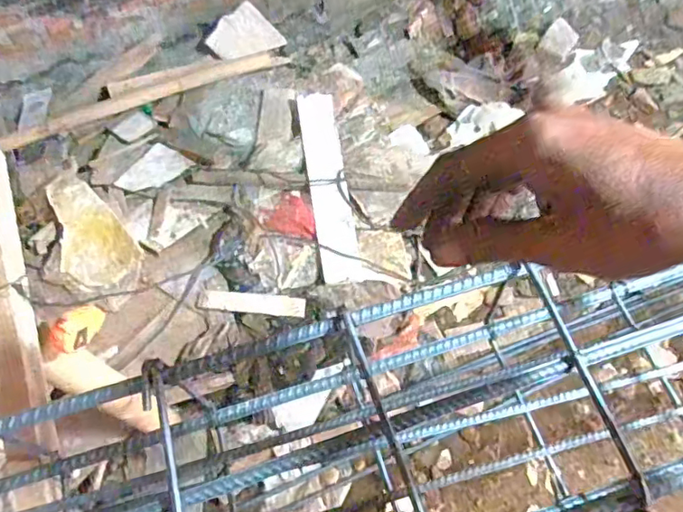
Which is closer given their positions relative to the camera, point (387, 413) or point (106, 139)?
point (387, 413)

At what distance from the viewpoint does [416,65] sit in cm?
182.9

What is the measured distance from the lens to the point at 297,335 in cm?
135.4

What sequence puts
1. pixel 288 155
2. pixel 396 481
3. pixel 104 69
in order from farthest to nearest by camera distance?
1. pixel 104 69
2. pixel 288 155
3. pixel 396 481

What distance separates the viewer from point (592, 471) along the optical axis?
119.1 centimetres

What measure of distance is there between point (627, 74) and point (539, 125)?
175.3 cm

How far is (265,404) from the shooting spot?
1327 millimetres

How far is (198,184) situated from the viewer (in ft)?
5.012

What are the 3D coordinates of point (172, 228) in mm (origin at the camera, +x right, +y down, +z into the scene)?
(-426, -69, 1422)

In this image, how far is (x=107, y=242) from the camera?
1.352 metres

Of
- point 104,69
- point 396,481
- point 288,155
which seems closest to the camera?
point 396,481

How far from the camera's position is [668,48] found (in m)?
1.743

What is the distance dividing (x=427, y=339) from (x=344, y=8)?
1.221 meters

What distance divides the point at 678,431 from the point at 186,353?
1111 millimetres

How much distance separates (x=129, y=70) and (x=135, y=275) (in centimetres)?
78.2

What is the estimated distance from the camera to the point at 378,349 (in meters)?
1.365

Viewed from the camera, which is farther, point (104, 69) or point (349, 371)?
point (104, 69)

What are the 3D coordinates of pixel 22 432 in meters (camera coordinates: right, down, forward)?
(-0.315, 0.174, 0.548)

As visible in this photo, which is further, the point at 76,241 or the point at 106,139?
the point at 106,139

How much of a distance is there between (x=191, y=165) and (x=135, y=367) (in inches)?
22.42

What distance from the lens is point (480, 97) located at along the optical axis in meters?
1.692

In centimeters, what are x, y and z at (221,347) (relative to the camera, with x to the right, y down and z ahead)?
(-28.9, 22.1, 134.8)

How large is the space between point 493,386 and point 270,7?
1.398m
